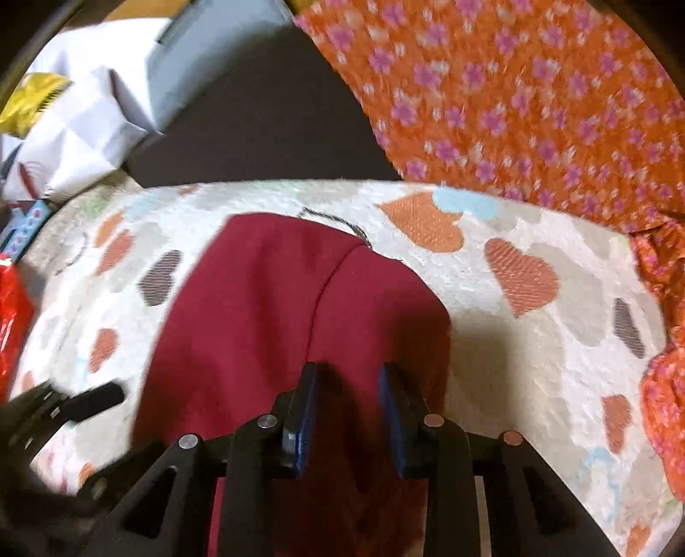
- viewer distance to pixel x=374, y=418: 10.7 centimetres
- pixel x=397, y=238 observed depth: 25.7 centimetres
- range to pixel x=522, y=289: 21.0 centimetres
